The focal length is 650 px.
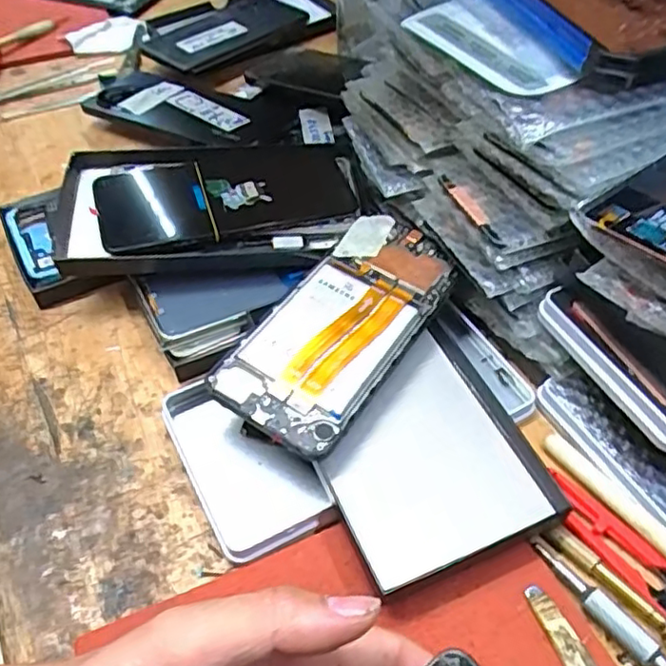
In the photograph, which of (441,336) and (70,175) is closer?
(441,336)

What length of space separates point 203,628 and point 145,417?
0.582ft

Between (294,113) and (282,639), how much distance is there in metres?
0.41

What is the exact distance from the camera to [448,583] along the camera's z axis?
29.4 centimetres

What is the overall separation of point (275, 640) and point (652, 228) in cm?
20.8

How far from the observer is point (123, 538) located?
0.31 m

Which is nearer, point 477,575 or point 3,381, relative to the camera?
point 477,575

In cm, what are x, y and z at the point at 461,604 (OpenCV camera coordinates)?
(5.7, 12.1, 28.8)

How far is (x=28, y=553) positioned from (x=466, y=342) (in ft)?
0.85

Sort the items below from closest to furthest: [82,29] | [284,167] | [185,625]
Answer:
[185,625] < [284,167] < [82,29]

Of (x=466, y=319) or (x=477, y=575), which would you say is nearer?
(x=477, y=575)

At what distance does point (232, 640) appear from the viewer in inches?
7.76

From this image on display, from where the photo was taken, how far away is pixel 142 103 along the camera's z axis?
0.52 metres

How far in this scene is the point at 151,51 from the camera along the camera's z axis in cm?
57.4

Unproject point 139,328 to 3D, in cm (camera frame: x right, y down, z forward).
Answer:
(-12.0, -0.3, 40.1)

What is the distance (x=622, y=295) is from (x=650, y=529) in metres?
0.11

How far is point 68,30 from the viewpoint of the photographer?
604mm

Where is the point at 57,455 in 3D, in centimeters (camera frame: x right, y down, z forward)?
(-14.5, 6.4, 34.0)

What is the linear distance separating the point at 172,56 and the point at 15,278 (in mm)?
251

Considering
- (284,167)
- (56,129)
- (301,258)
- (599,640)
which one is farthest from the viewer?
(56,129)

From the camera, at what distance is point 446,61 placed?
0.33 meters

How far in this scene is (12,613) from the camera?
289 millimetres

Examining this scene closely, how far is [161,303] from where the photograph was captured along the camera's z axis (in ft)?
1.29
